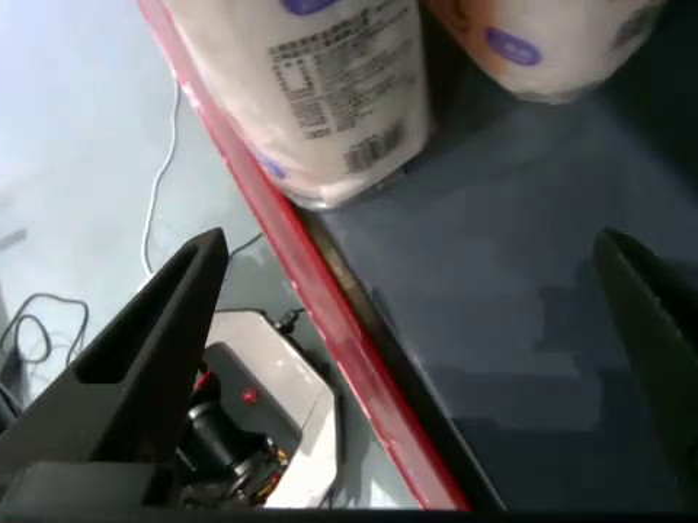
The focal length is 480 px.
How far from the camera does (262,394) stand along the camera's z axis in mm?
895

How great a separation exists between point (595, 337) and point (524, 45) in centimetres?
11.8

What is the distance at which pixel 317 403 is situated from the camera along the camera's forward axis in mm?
866

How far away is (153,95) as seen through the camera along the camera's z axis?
1.346m

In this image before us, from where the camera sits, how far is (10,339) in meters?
1.280

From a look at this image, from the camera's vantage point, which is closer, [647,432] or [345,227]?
[647,432]

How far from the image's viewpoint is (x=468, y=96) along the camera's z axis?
8.47 inches

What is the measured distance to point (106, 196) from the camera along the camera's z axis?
1.305 metres

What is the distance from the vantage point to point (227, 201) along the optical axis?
4.036 ft

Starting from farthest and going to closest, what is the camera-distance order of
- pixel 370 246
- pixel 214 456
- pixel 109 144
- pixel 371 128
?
pixel 109 144 > pixel 214 456 > pixel 370 246 > pixel 371 128

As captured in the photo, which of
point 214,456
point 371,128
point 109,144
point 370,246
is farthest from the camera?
point 109,144

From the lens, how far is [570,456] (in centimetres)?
17.7

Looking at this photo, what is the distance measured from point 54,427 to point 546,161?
0.196m

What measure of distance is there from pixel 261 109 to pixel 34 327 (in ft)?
4.573

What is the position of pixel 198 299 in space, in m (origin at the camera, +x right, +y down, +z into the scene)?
(-0.034, 0.009, 0.110)

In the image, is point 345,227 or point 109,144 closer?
point 345,227

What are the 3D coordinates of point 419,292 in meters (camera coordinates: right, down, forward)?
(0.031, 0.013, 0.205)

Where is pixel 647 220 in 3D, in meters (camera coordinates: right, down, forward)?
(0.124, -0.017, 0.192)

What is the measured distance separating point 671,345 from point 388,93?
10.9cm

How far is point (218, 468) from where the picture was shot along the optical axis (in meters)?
0.888

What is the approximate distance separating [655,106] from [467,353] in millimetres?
133

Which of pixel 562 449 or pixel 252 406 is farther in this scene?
pixel 252 406
